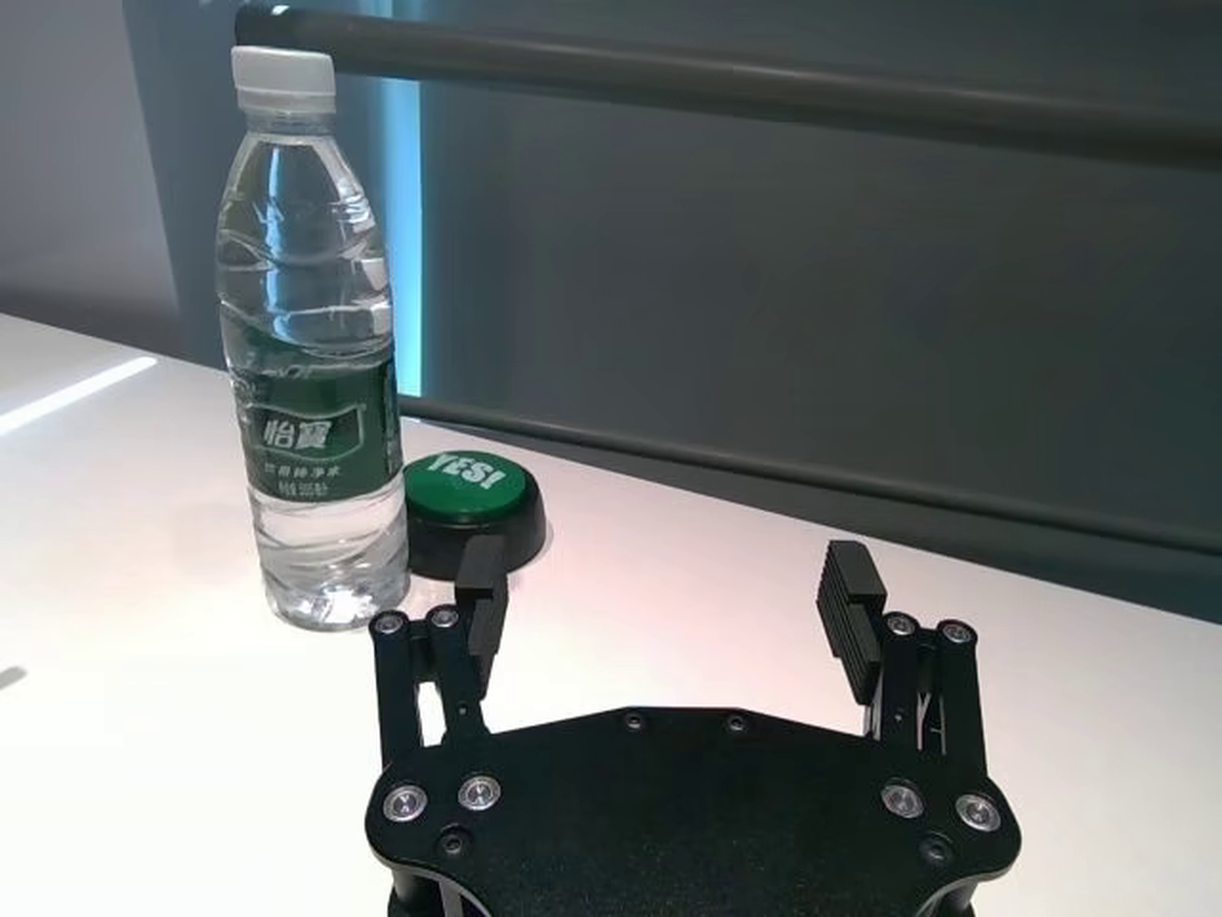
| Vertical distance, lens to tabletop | 23.0cm. |
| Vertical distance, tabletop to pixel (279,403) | 11.0cm. |
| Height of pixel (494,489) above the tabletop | 3.7cm. |
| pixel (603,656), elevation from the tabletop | 0.0cm. |
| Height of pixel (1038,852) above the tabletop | 0.0cm. |
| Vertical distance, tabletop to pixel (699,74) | 23.5cm. |
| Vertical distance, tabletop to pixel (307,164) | 19.2cm. |
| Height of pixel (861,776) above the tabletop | 14.6cm. |
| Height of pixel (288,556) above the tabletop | 4.1cm. |
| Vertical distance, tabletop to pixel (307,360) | 12.8cm. |
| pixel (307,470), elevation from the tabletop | 8.3cm. |
